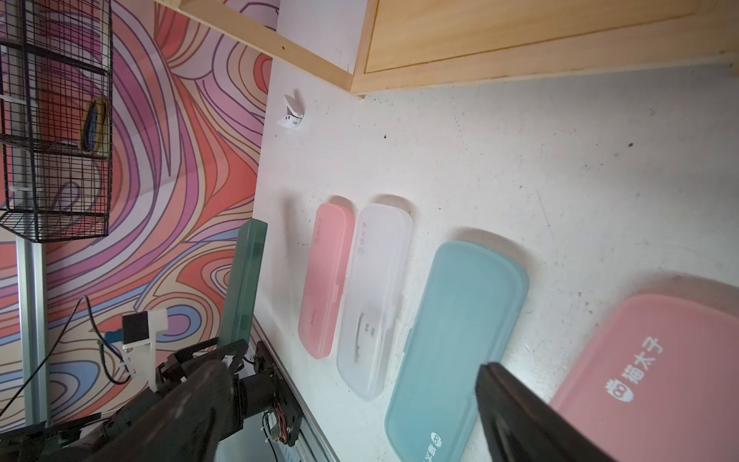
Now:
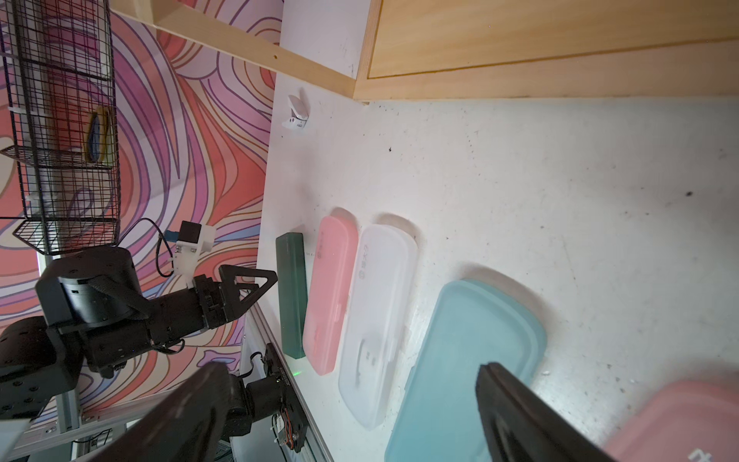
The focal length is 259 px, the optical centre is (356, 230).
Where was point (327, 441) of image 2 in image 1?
[323, 426]
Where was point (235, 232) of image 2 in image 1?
[225, 232]
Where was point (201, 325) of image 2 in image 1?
moved
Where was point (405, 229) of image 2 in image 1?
[401, 206]
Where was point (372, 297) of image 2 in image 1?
[370, 272]
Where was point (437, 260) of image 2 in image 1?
[431, 229]
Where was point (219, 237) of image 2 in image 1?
[208, 237]
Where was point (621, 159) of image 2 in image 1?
[580, 123]
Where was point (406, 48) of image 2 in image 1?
[400, 44]
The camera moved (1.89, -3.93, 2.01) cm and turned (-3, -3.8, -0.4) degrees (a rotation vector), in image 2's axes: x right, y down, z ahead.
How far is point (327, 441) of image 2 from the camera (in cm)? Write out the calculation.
In image 1: (323, 426)
Lens distortion: small, but non-square pixels can throw off triangulation
Estimated depth ≈ 38.8 cm
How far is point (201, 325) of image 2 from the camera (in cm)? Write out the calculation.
In image 1: it moved, so can't triangulate
Estimated depth ≈ 34.5 cm
